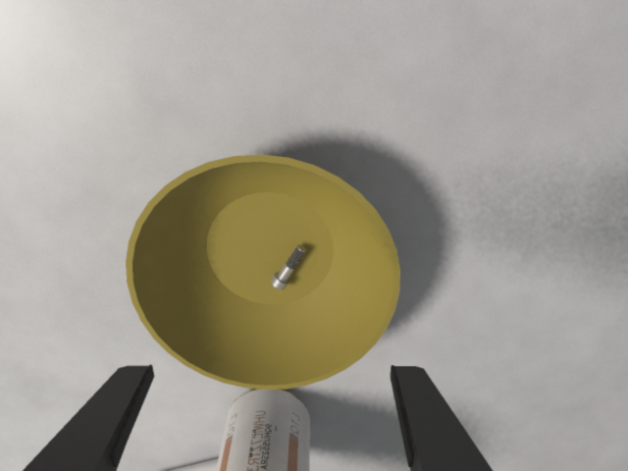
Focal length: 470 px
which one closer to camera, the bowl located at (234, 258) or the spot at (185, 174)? spot at (185, 174)
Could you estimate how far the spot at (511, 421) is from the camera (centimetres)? 31.1
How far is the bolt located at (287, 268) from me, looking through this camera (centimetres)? 24.7
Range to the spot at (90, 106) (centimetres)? 22.2
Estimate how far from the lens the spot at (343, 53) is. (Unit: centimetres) 21.1
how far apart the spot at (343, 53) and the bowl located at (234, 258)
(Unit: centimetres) 11.8
